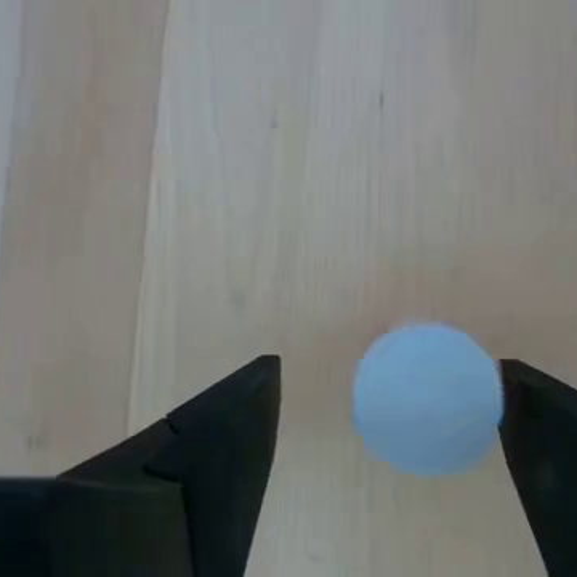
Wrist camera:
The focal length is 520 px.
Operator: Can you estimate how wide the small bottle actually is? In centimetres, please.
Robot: ~2.6 centimetres
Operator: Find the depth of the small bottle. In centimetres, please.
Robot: ~8.8 centimetres
